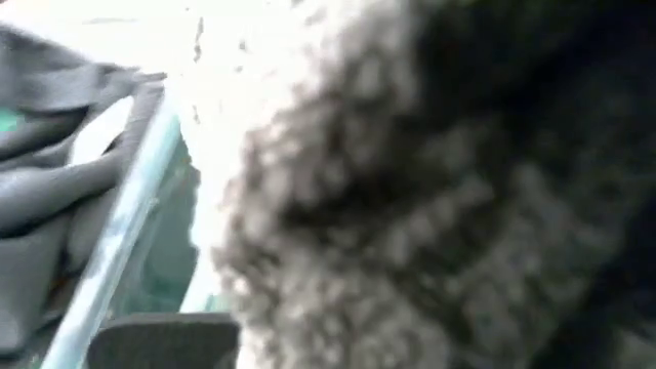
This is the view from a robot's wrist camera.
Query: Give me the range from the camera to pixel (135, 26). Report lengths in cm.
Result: 24.3 cm.
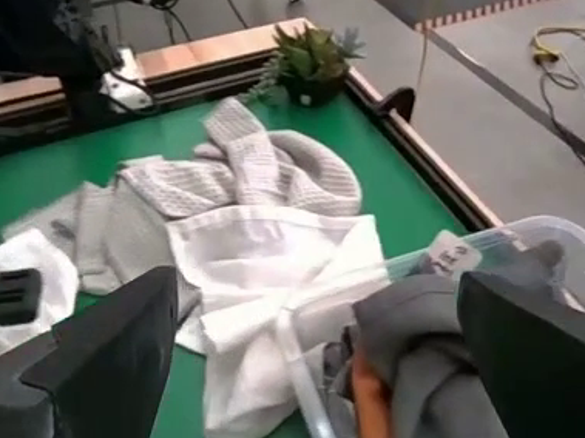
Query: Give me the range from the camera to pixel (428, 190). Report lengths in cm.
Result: 63.0 cm.
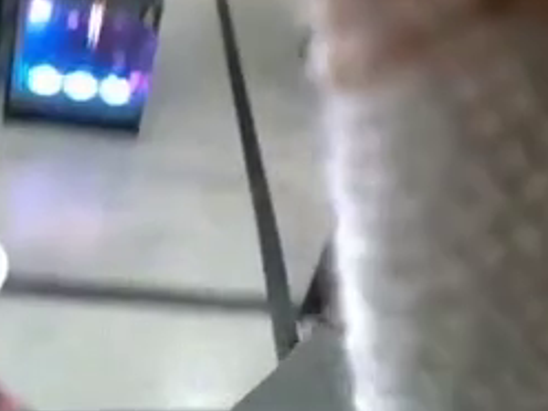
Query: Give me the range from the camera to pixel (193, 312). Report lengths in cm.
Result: 202.3 cm.
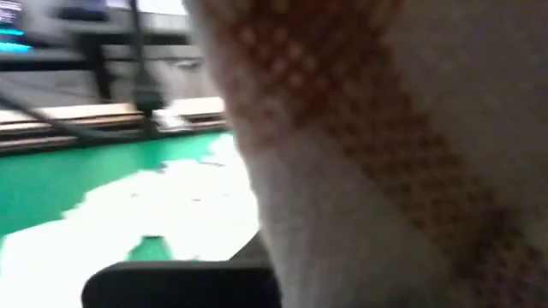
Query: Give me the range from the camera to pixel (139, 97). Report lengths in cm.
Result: 64.6 cm.
